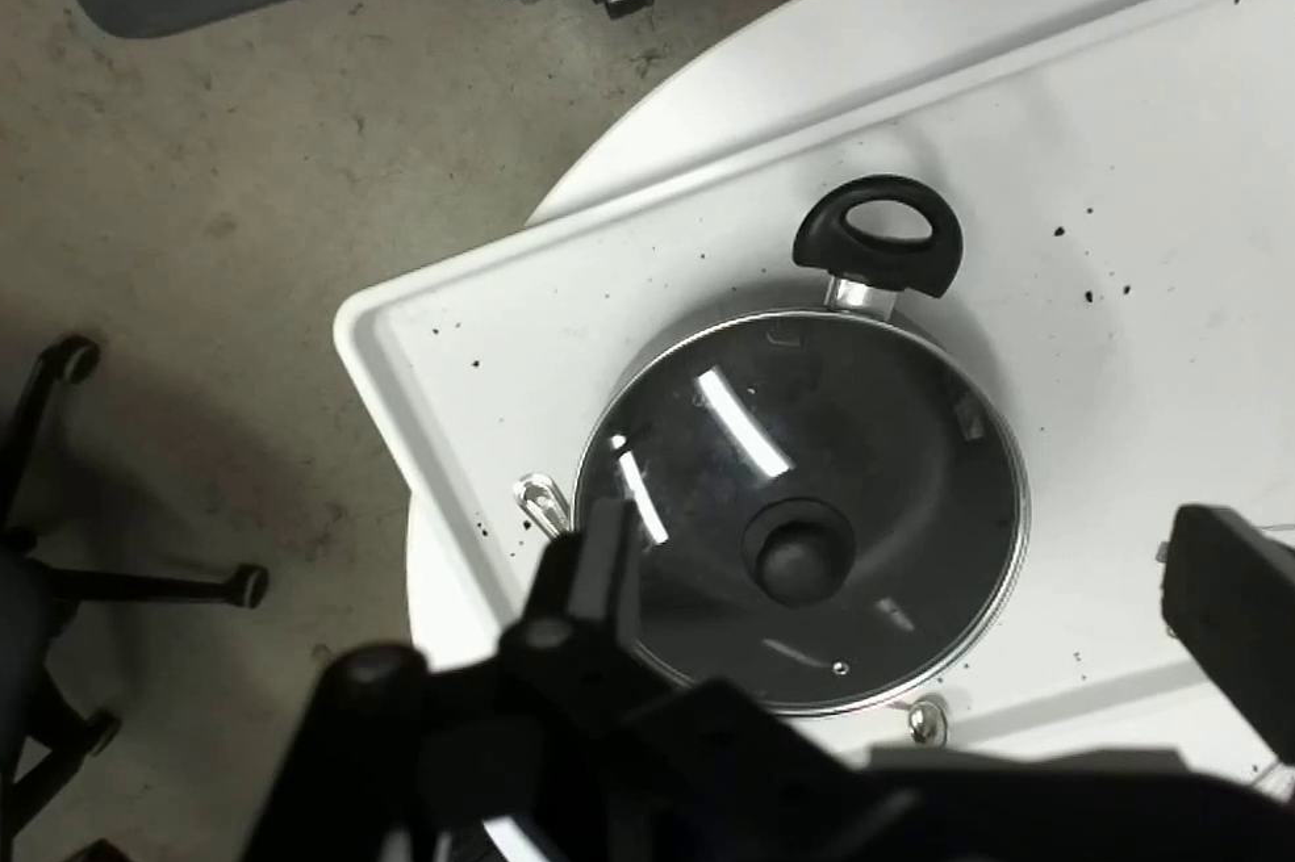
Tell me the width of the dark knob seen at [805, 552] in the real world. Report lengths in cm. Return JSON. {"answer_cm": 4.4}
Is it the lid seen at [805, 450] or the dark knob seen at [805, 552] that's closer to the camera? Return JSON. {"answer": "dark knob"}
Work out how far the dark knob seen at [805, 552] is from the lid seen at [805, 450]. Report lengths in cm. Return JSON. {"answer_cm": 9.9}
